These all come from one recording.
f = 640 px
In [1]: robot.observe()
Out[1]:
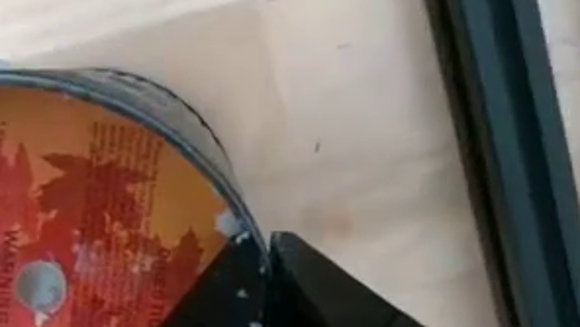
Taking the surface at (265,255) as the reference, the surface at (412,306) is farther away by 109 mm.
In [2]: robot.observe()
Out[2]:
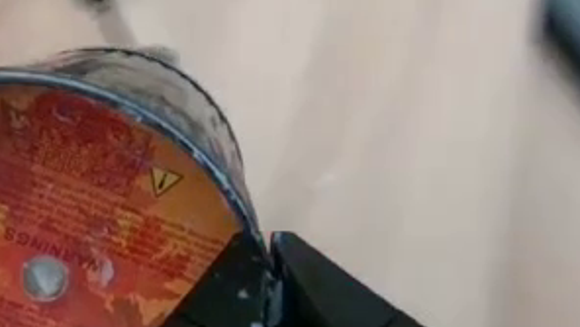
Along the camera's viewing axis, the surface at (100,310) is 125 mm out.
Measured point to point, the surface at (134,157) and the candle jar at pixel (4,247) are 33 mm apart.
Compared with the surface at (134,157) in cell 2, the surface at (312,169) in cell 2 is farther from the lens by 230 mm.
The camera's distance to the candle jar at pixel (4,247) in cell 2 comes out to 121 mm.
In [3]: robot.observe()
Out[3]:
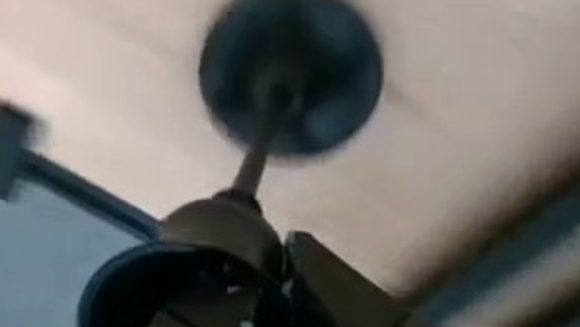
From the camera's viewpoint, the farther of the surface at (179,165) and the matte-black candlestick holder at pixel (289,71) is the surface at (179,165).
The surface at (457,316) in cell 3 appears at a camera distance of 303 mm.
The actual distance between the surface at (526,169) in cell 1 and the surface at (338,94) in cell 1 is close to 58 mm.
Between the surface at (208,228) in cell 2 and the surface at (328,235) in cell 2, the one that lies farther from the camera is the surface at (328,235) in cell 2.
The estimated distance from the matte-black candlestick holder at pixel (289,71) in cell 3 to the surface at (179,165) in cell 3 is 79 mm.
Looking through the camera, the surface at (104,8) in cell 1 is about 172 mm away.
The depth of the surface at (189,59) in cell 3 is 251 mm.
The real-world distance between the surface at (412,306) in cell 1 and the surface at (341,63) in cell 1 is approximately 79 mm.
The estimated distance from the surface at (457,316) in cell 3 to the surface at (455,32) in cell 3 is 136 mm.
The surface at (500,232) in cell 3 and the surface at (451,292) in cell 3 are 37 mm apart.
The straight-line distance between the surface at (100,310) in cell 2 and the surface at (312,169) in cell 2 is 234 mm.
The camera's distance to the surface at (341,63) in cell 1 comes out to 189 mm.
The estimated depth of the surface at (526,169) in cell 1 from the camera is 193 mm.
